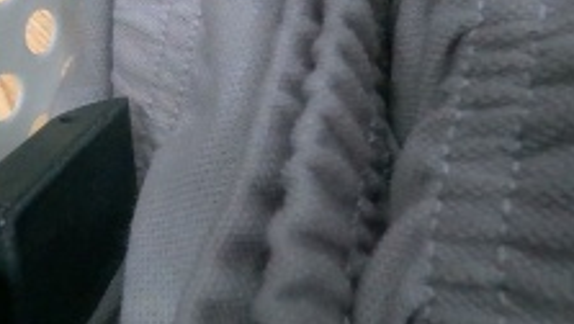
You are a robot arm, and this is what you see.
| the point at (70, 258) depth (cm) | 7.3 |
| the point at (70, 165) distance from viewpoint (cm) | 7.1 |
| viewer distance to the point at (109, 199) (cm) | 8.1 |
